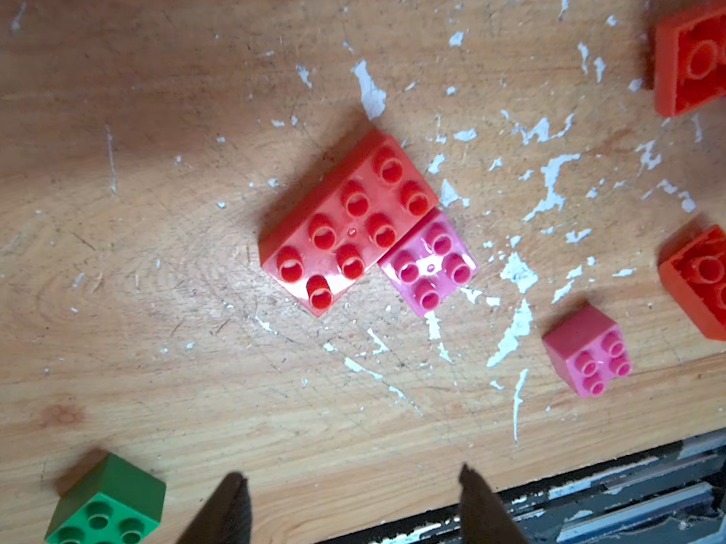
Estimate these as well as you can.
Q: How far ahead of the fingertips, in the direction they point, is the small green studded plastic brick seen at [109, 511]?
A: roughly 0.046 m
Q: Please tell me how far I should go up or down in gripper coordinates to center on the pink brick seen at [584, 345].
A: down by 0.044 m
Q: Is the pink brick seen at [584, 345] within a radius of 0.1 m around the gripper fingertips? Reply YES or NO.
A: NO
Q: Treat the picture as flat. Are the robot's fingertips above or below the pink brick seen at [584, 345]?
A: below
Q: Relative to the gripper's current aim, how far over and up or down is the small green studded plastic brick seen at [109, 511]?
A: left by 0.097 m / down by 0.076 m
